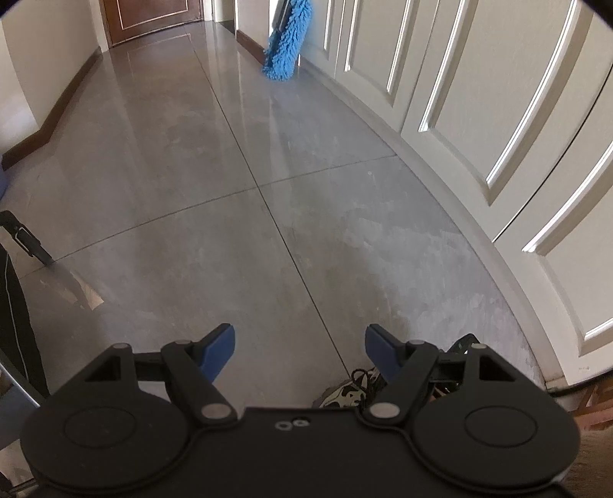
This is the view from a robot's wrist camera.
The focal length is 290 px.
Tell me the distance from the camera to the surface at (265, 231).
0.673 meters
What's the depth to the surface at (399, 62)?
0.616 meters
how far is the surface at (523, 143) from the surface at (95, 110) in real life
1.624 meters
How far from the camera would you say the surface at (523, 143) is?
0.405 meters
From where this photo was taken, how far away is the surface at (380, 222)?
0.709 meters
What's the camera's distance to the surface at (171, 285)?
0.587 meters
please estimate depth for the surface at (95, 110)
0.954 meters
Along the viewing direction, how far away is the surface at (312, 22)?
0.867 meters
